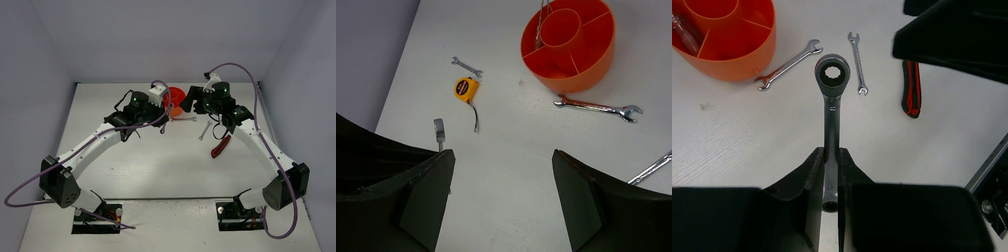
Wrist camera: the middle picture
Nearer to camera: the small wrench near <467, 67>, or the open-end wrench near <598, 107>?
the open-end wrench

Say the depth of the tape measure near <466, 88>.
504 mm

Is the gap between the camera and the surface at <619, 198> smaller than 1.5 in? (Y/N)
N

